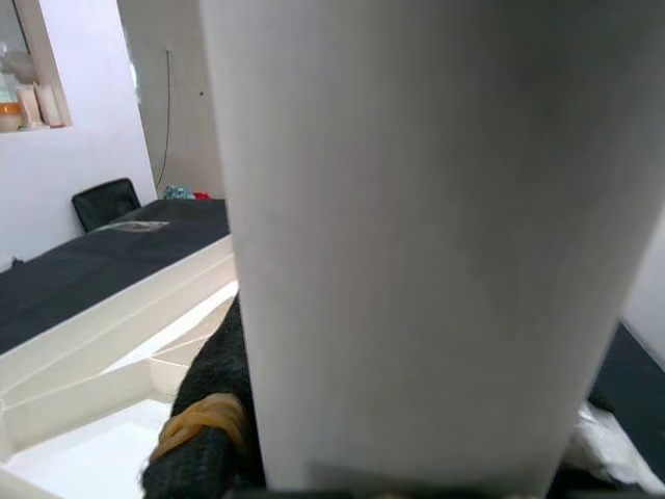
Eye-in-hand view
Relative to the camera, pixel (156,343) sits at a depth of 0.416 m.
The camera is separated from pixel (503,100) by 0.045 m.
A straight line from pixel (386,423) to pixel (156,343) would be 0.405 m long.
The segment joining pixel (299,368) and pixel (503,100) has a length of 0.044 m.
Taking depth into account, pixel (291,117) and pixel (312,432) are 0.048 m apart.
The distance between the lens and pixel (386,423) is 0.062 m.
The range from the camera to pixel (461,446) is 0.063 m.
